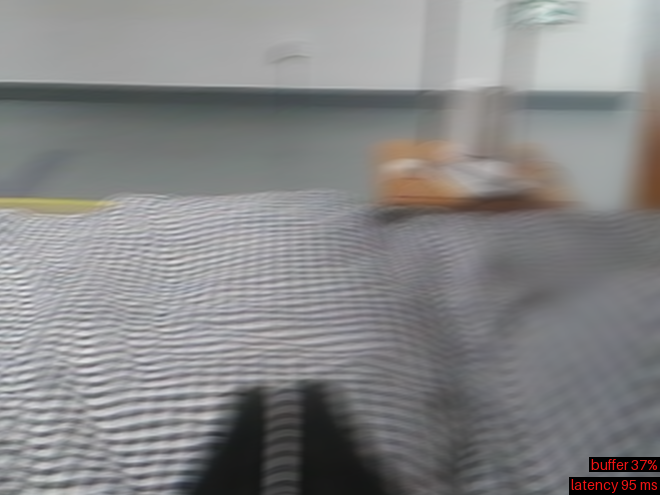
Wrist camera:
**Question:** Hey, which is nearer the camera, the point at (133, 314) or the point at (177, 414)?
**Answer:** The point at (177, 414)

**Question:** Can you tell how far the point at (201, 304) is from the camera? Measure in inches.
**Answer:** 41.9 in

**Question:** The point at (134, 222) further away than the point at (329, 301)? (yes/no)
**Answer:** Yes

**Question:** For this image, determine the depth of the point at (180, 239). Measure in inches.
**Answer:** 52.0 in

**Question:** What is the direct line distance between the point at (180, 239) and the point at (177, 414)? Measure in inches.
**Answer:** 20.8 in

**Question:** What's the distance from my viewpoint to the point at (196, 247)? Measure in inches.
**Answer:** 50.0 in

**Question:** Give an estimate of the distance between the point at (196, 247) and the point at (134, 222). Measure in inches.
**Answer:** 8.0 in

